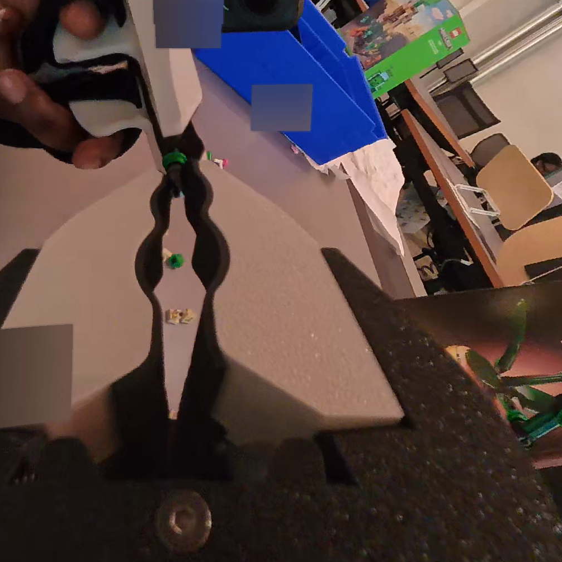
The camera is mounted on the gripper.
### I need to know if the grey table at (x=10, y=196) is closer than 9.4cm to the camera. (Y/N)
N

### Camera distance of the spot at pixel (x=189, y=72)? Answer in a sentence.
It's about 13.0cm away.

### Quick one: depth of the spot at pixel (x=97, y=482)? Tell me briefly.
Close to 5.6cm.

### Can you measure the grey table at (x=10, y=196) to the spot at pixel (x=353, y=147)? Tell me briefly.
approx 51.9cm

